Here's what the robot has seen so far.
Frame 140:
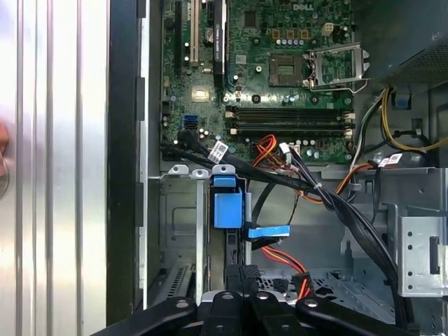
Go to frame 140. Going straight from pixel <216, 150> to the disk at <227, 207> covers 8.4 centimeters.
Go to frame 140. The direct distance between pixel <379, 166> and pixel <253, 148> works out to 13.5 centimeters.
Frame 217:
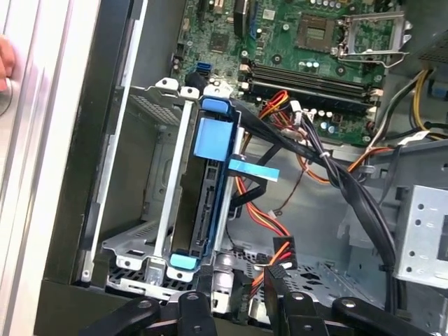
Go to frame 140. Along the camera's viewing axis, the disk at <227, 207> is 21.0 centimeters out.
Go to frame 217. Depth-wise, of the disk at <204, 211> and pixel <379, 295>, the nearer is the disk at <204, 211>.
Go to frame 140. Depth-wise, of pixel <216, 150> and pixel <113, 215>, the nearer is pixel <113, 215>.
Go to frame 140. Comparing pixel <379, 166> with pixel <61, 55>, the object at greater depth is pixel <61, 55>.
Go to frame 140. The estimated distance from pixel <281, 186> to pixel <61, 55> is 34.2 centimeters.
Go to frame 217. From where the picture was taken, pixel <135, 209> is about 29.8 centimeters away.
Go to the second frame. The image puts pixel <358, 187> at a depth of 23.5 centimeters.
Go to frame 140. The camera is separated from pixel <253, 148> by 33.2 centimeters.
